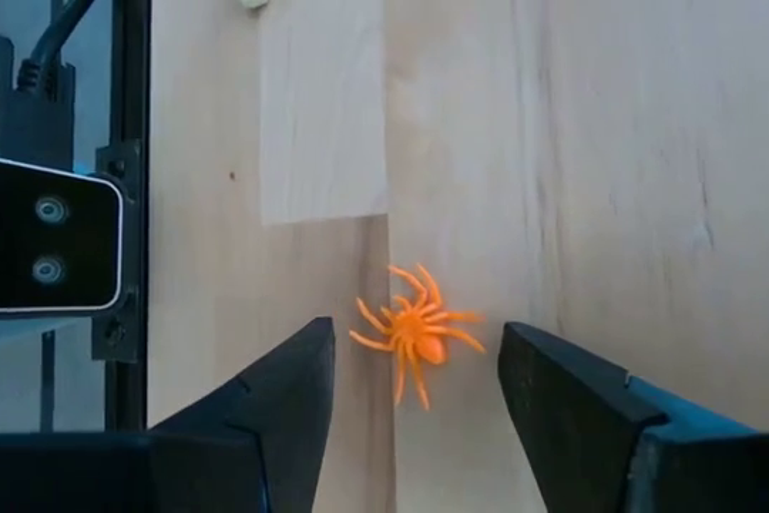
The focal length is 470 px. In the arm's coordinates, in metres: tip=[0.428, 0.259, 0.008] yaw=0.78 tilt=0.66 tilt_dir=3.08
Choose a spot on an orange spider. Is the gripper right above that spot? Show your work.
Orange spider: pixel (415, 331)
Where the gripper would land: (439, 335)
Offset right in the image ≈ -0.007 m
Offset up in the image ≈ 0.001 m
Image right, in the arm's axes = (cos(yaw), sin(yaw)) = (cos(0.78), sin(0.78)) = (0.711, 0.703)
Image up, in the arm's axes = (-sin(yaw), cos(yaw)) = (-0.703, 0.711)
Move = offset right × image right + offset up × image up = -0.007 × (0.711, 0.703) + 0.001 × (-0.703, 0.711) = (-0.006, -0.004) m
Goal = tip + move = (0.428, 0.259) + (-0.006, -0.004) = (0.422, 0.255) m
Distance to move = √((-0.006)² + (-0.004)²) = 0.007 m
Lined up (within 0.02 m)? 0.007 < 0.02, so yes
